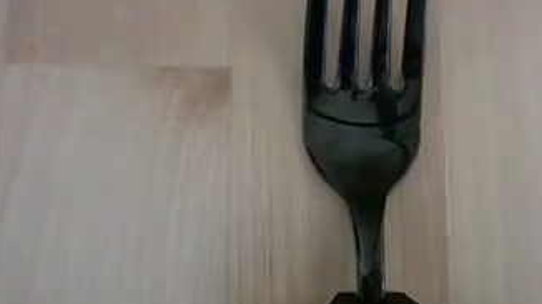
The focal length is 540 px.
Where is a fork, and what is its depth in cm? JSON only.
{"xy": [363, 115], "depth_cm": 11.3}
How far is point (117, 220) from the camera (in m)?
0.109
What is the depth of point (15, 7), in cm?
11.2
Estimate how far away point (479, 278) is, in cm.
11.4
